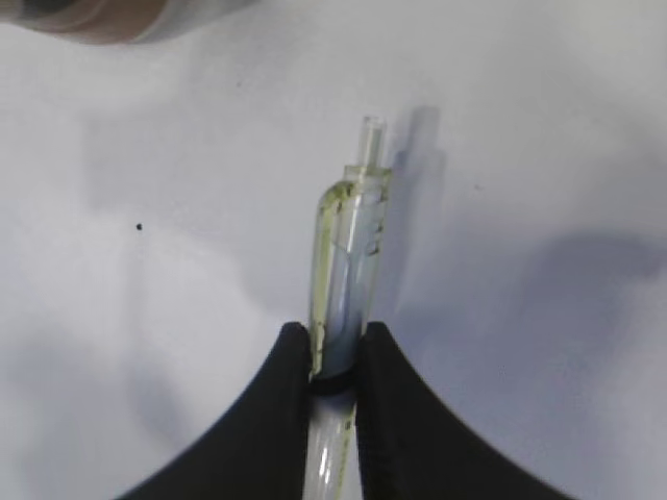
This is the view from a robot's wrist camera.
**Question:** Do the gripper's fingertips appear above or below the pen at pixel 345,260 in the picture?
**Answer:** Below.

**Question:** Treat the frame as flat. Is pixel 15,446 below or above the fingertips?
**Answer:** Below.

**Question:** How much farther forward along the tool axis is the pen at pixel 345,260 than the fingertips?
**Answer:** 0.9 cm.

